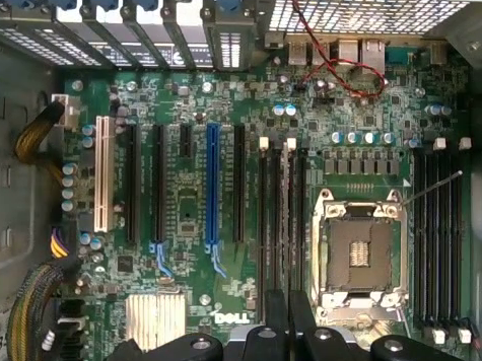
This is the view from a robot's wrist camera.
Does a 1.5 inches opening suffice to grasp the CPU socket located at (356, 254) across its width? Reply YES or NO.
NO.
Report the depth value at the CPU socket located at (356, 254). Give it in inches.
Around 12.4 inches.
